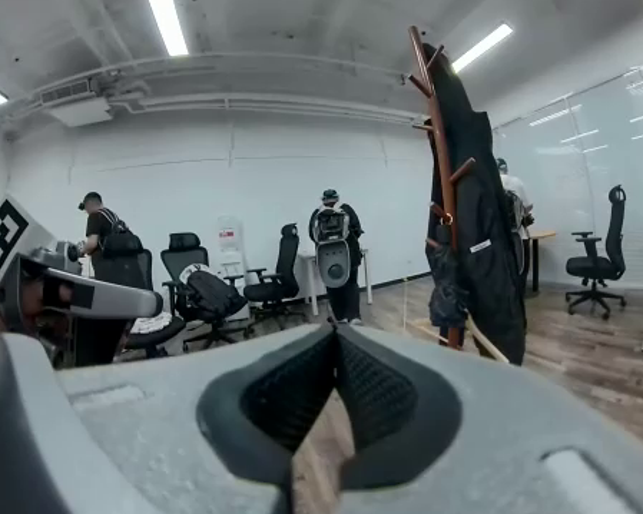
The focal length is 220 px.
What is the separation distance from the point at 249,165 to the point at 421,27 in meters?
3.277

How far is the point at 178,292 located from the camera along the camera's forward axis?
5.447ft

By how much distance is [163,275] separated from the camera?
8.082 ft

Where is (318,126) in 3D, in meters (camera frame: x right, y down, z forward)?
(-0.058, -2.024, 3.000)

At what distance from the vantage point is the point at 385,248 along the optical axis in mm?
3570

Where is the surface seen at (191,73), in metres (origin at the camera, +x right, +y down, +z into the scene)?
(-1.785, -2.343, 2.008)

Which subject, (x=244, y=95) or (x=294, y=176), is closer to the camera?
(x=244, y=95)

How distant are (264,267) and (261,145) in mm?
1714

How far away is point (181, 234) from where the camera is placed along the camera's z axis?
201.1 cm

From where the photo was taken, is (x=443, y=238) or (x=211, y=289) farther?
(x=211, y=289)

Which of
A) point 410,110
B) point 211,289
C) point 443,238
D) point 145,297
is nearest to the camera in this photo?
point 145,297

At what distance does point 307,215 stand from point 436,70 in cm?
263.4

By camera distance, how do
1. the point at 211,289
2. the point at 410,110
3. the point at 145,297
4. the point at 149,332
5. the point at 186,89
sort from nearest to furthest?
1. the point at 145,297
2. the point at 149,332
3. the point at 211,289
4. the point at 186,89
5. the point at 410,110

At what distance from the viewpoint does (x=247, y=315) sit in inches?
104.57

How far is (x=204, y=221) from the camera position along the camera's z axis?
260.0 centimetres

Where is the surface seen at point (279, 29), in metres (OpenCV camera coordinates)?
(-0.608, -3.018, 1.943)

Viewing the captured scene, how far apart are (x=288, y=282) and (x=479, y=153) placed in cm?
223.6

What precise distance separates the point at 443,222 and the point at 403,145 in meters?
3.771

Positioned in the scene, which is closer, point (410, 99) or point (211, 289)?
point (211, 289)

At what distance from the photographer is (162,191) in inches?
94.81

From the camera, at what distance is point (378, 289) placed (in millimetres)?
3501

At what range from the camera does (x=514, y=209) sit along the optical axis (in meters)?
1.610

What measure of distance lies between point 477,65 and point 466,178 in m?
3.751
